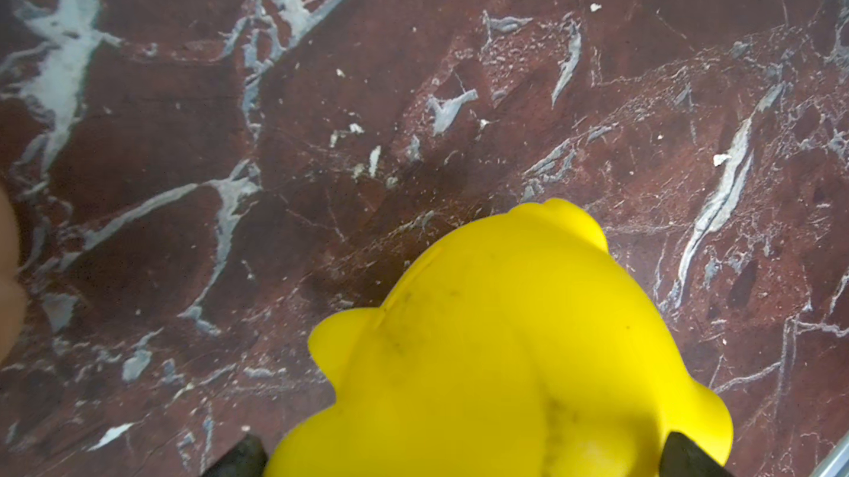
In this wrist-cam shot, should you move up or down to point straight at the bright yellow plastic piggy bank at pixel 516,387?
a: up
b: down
a
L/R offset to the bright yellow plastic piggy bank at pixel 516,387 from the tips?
1.2 centimeters to the right
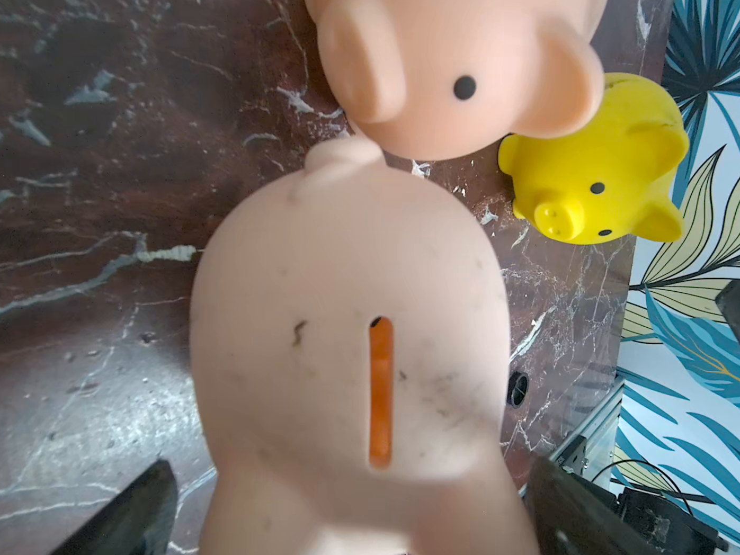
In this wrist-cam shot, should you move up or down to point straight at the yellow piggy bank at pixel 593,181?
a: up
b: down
a
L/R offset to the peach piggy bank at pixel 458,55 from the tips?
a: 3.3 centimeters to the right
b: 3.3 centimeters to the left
a
